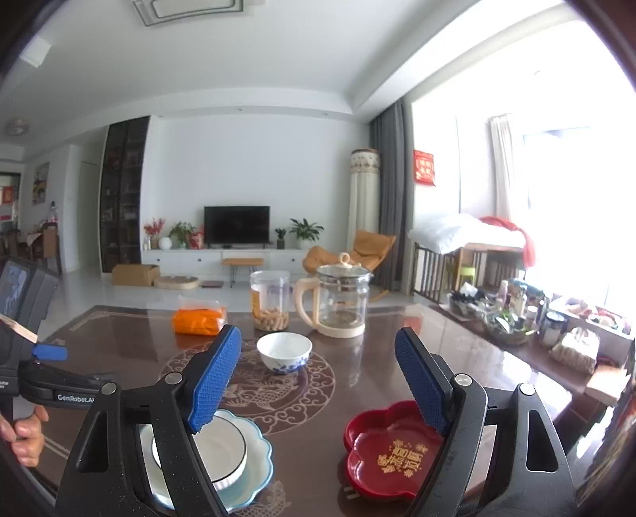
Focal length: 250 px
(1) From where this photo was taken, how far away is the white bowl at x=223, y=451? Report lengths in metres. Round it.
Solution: The depth is 0.2 m.
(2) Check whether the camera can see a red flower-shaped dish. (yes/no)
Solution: Yes.
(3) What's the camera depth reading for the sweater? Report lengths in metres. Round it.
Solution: This photo doesn't show any sweater.
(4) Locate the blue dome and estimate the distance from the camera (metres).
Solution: I can't find the blue dome in this picture.
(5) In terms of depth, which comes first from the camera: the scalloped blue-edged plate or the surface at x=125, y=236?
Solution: Should be the scalloped blue-edged plate.
